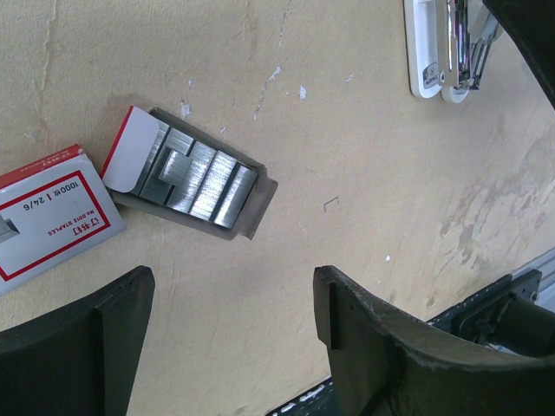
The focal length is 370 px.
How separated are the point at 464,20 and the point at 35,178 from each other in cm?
25.4

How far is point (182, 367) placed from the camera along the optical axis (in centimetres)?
21.7

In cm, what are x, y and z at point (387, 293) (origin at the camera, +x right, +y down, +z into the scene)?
(9.5, 7.4, 32.8)

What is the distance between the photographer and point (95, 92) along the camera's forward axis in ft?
0.485

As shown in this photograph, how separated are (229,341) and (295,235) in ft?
0.261

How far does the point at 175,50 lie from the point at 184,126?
33 mm

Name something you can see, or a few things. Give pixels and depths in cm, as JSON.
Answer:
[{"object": "open grey tray", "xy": [255, 215], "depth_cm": 20.3}, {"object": "red-and-white box", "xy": [5, 227], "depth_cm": 12.9}]

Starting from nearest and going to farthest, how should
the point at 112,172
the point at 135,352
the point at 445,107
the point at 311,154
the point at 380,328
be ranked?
the point at 380,328 < the point at 135,352 < the point at 112,172 < the point at 311,154 < the point at 445,107

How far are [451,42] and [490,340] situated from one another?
0.378m

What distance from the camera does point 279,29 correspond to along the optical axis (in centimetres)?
19.0

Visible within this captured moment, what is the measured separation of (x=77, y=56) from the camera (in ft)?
0.461

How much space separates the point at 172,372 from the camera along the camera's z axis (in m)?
0.214

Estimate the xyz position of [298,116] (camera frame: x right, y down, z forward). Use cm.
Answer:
(1.2, -5.2, 21.4)

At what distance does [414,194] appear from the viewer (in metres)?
0.307

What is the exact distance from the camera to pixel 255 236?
22.0cm

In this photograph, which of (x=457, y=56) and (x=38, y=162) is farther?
(x=457, y=56)

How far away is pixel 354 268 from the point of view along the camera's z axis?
0.289 m

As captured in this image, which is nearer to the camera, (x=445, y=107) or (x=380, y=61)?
(x=380, y=61)
